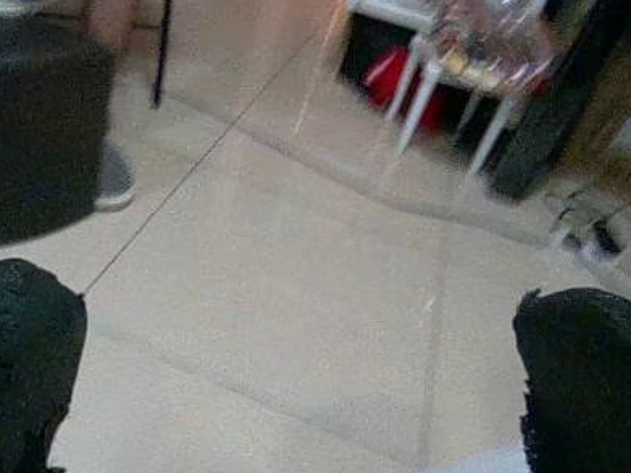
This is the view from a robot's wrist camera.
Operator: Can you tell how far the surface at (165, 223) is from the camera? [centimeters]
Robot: 119.6 centimeters
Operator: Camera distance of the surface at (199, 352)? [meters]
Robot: 0.978 meters
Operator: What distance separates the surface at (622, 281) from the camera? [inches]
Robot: 59.0 inches
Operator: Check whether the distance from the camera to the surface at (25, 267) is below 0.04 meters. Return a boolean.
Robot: false
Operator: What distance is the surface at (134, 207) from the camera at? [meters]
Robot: 1.210 meters
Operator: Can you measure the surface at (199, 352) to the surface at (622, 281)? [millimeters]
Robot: 993 millimeters
